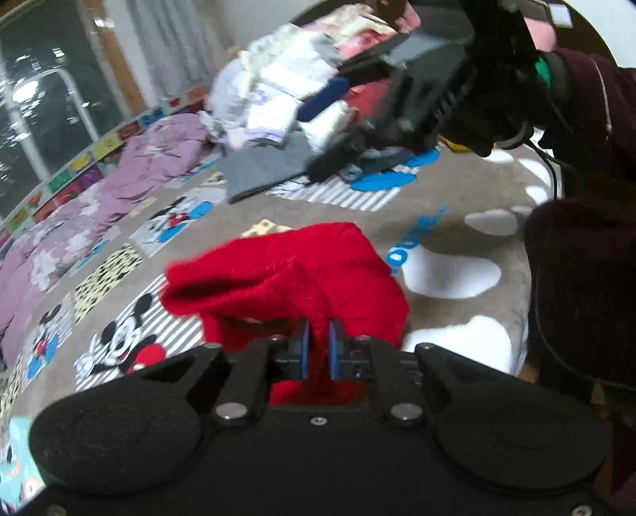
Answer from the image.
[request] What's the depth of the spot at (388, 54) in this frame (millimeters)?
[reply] roughly 185mm
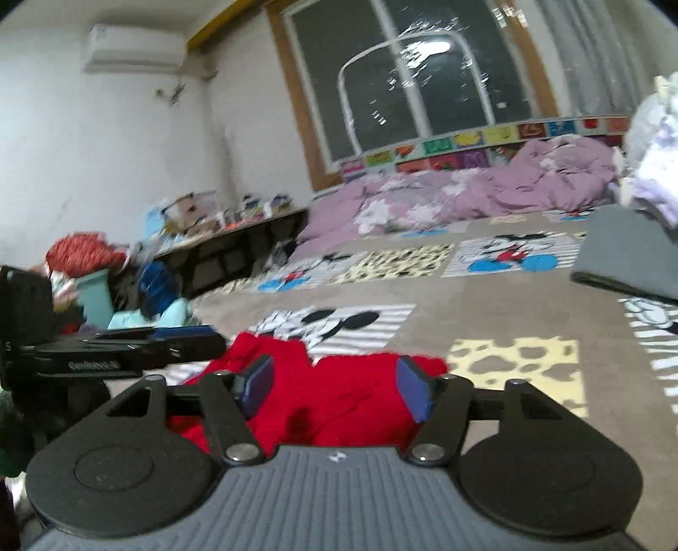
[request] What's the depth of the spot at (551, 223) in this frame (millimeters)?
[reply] roughly 734mm
